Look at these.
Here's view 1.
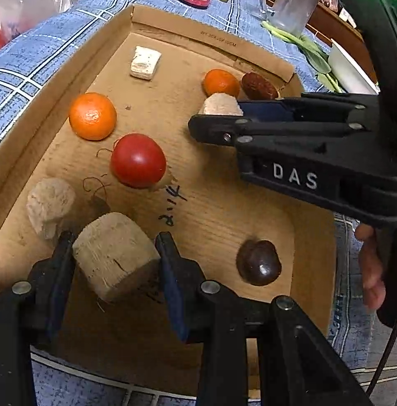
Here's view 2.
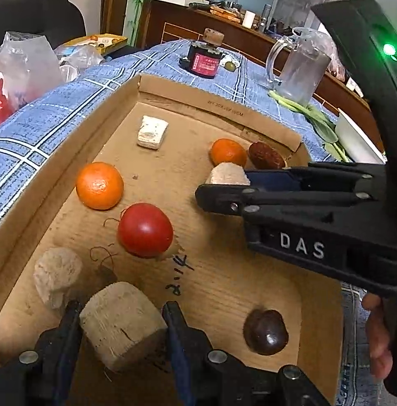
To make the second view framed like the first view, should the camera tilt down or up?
down
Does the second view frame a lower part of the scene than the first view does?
no
